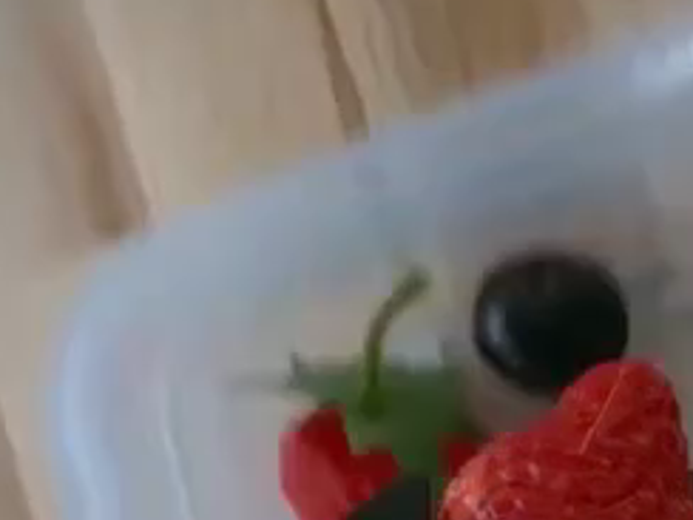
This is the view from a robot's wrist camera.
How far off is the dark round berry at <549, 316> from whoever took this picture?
15.4 centimetres
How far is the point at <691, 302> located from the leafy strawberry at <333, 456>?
6.9 centimetres
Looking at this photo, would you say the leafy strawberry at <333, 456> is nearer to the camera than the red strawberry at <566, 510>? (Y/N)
N
